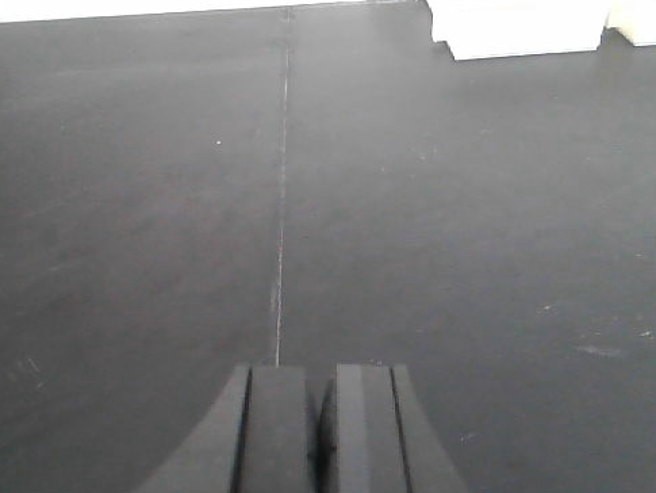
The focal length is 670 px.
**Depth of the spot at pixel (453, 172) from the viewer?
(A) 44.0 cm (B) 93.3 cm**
A

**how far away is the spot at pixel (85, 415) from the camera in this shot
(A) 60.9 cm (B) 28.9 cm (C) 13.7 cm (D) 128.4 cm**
B

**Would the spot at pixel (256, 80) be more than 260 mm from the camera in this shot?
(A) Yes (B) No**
A

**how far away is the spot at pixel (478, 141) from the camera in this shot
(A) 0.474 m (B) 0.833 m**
A

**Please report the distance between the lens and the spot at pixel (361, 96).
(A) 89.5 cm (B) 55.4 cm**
B

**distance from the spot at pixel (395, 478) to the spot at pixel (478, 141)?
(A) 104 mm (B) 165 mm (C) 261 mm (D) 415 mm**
D

